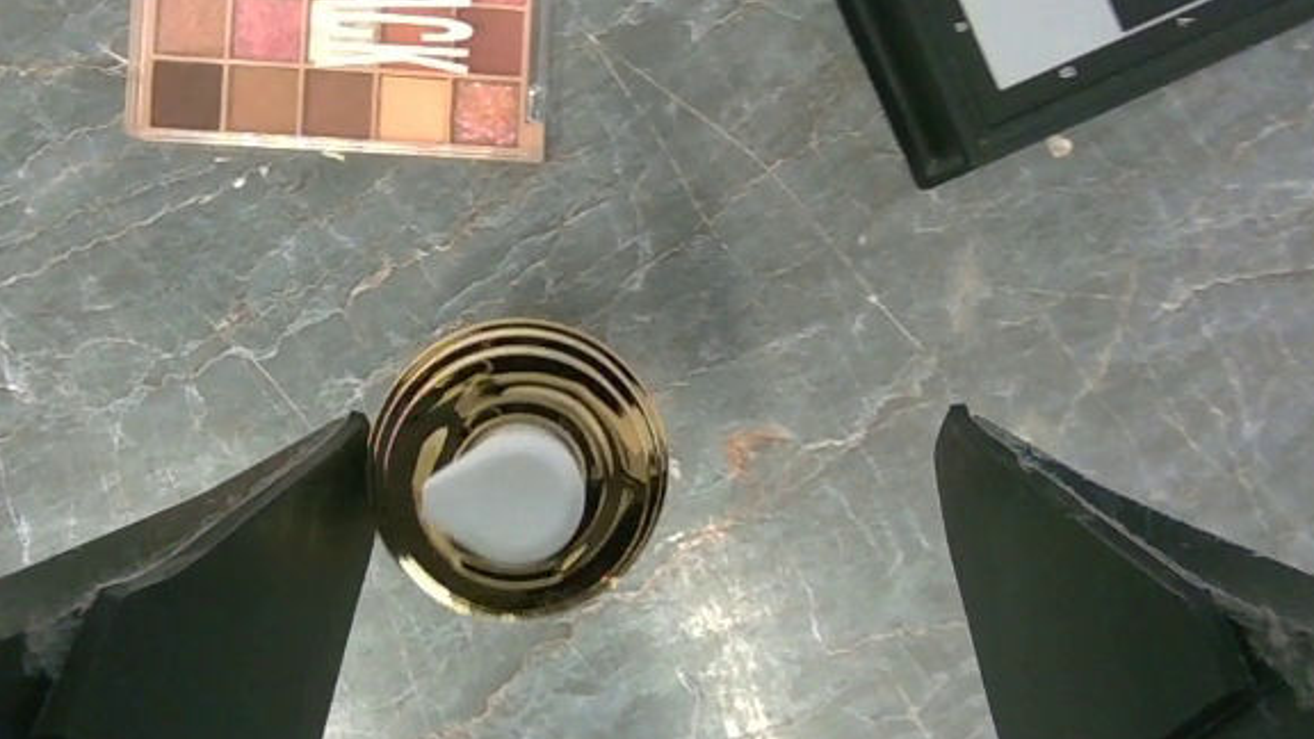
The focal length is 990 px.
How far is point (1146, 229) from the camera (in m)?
0.286
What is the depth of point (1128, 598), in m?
0.088
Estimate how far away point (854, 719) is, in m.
0.274
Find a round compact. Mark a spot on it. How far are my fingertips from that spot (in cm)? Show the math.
Where the fingertips would meet: at (657, 438), depth ≈ 15.0 cm
Round compact: at (521, 432), depth ≈ 12.7 cm
Ahead = object depth - fingertip depth = 12.7 - 15.0 = -2.3 cm
Right of the fingertips ≈ -1.7 cm
Down from the fingertips ≈ -0.3 cm
Straight-line distance = sqrt(ahead^2 + right^2 + down^2) = sqrt((-2.3)^2 + (-1.7)^2 + (-0.3)^2) = 2.9 cm
